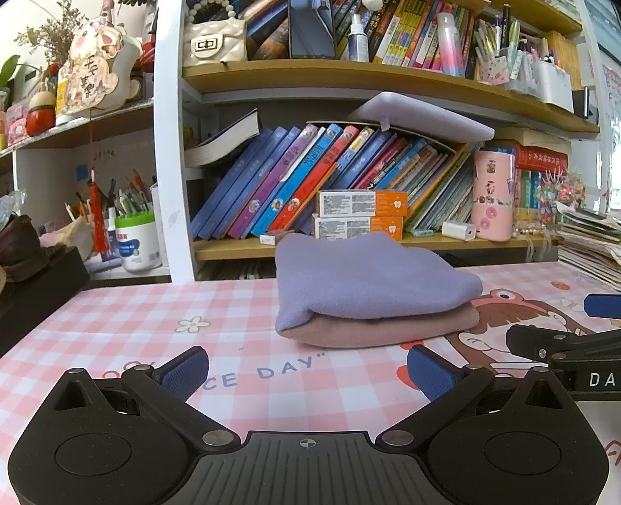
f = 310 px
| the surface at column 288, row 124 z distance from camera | 55.5 cm. |
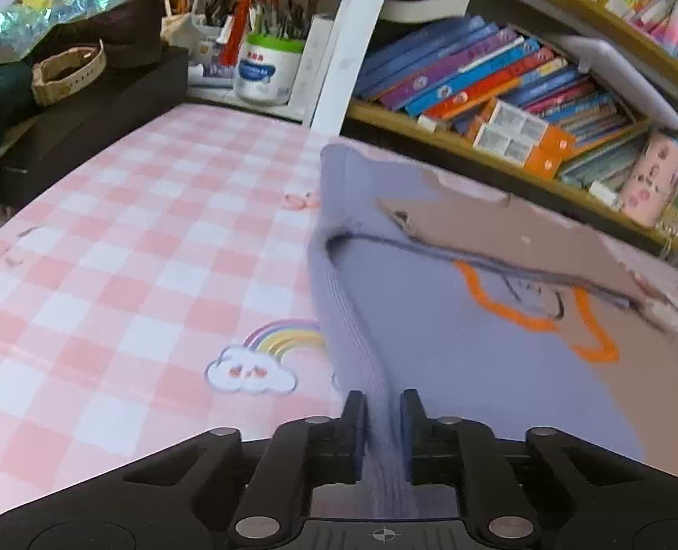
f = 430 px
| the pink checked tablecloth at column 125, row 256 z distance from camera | 23.6 cm. |
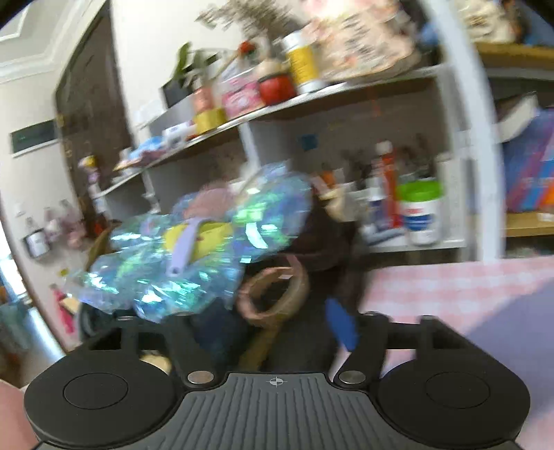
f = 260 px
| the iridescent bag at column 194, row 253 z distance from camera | 30.7 cm. |
